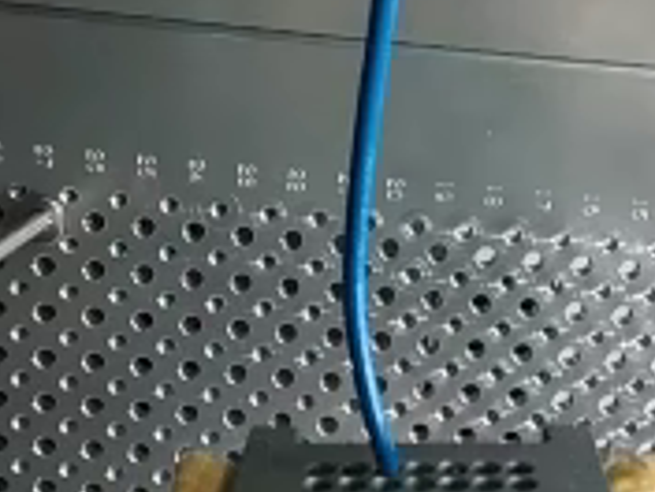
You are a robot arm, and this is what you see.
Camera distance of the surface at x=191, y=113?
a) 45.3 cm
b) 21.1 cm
a

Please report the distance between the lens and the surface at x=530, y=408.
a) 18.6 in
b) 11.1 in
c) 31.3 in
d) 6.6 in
a

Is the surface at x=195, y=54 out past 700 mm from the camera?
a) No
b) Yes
a

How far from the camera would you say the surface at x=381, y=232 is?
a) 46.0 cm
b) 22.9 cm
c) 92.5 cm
a

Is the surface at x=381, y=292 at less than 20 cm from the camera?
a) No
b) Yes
a

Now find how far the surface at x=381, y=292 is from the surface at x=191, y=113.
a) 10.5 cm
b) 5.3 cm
a

